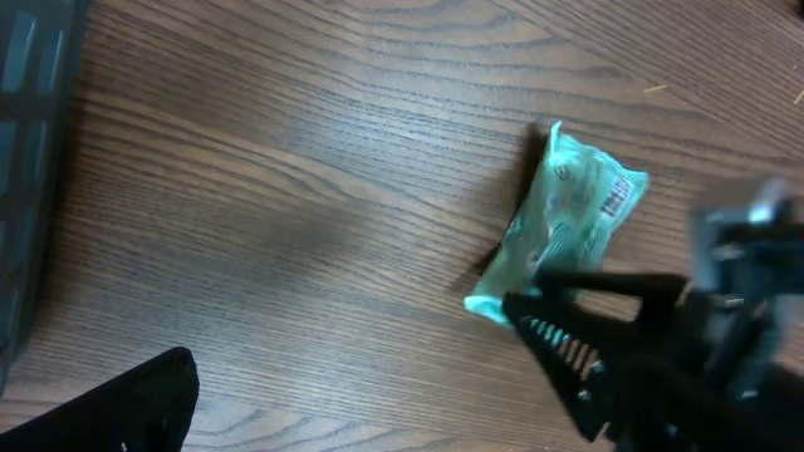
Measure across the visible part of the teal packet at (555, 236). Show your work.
Real size ≈ 5.9 cm
Endpoints: (514, 216), (601, 259)
Size in the image = √((601 − 514)² + (259 − 216)²) = 97 px
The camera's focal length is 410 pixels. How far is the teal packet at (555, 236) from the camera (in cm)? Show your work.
Distance from the camera = focal length × real size / size in the image = 410 × 5.9 / 97 = 24.9 cm
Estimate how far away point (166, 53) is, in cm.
20.6
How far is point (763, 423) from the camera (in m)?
0.061
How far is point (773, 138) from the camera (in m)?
0.309
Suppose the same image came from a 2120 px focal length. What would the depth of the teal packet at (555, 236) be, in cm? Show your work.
Distance from the camera = focal length × real size / size in the image = 2120 × 5.9 / 97 = 128.9 cm
